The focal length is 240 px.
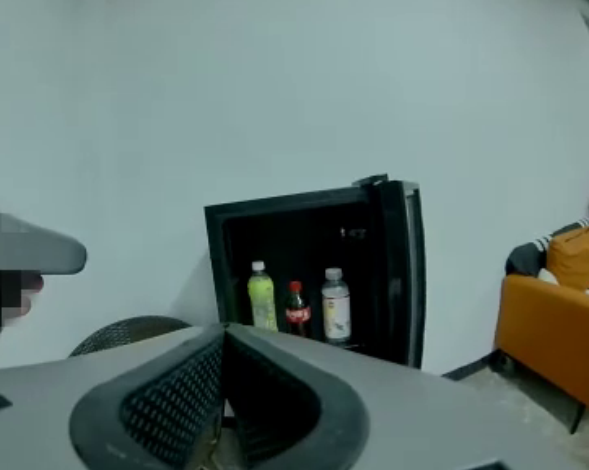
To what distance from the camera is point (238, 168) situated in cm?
87.9

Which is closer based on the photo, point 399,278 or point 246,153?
point 399,278

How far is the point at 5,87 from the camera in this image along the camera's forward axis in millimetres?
337

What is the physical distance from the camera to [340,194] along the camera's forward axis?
0.527 m

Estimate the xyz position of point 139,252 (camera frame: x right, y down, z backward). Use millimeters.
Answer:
(-614, 87, -858)

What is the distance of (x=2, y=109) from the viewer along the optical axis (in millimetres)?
345

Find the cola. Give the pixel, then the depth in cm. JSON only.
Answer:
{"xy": [298, 304], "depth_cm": 63.7}

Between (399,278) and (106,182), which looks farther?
(106,182)

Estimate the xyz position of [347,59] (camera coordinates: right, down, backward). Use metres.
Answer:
(0.256, -0.709, -0.894)

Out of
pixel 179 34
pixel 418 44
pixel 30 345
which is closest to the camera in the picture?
pixel 30 345

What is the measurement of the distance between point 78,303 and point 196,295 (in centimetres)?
47.5

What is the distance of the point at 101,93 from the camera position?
2.605ft

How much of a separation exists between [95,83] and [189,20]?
1.759 feet

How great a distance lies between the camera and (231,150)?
867mm

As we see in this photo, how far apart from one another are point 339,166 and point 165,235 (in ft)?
2.389

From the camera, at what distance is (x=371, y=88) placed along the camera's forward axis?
3.035ft

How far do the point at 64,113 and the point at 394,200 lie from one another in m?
1.148

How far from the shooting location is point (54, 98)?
0.547 metres
